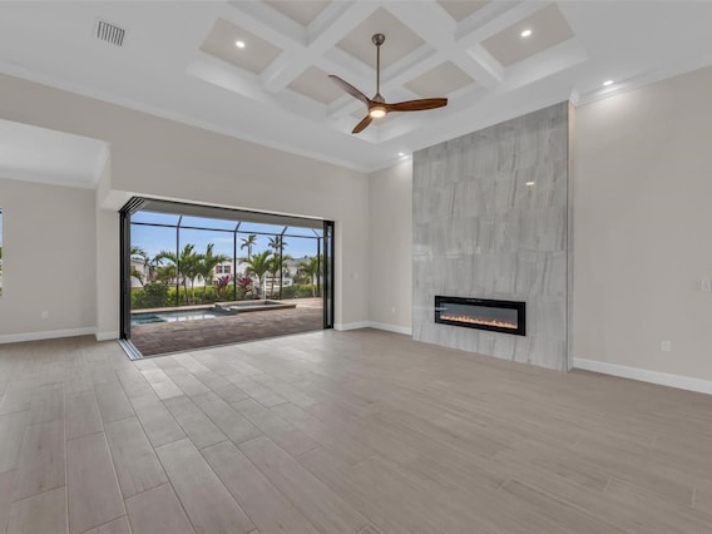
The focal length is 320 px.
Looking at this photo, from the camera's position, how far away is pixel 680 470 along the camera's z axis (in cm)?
209

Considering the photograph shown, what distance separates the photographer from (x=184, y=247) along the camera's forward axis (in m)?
10.6

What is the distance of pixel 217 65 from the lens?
12.7 feet

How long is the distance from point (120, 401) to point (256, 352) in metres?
1.95

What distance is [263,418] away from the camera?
2790 mm

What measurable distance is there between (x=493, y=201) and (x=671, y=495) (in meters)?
3.76

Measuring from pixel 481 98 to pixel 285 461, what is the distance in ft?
15.4

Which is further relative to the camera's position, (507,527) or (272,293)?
(272,293)

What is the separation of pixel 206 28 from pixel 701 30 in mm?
4696

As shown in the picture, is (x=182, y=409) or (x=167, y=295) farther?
(x=167, y=295)

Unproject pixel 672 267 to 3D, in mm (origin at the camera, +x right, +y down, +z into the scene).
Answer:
(3504, 8, 3577)

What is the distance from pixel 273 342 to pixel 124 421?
115 inches

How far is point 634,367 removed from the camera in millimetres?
3781

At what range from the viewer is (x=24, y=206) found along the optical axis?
5714 mm

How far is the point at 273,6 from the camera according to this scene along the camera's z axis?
3129 mm

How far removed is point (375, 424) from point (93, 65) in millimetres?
4704

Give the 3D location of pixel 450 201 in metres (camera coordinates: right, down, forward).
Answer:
(1.58, -1.09, 5.37)

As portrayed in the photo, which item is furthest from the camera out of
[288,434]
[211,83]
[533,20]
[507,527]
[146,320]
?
[146,320]

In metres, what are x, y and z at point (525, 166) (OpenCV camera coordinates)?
(2.36, -1.40, 4.48)

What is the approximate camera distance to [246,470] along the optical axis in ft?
6.78

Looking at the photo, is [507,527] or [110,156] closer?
[507,527]

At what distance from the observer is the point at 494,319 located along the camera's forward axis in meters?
4.82

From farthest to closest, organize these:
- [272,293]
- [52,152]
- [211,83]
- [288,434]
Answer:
[272,293] > [52,152] > [211,83] > [288,434]
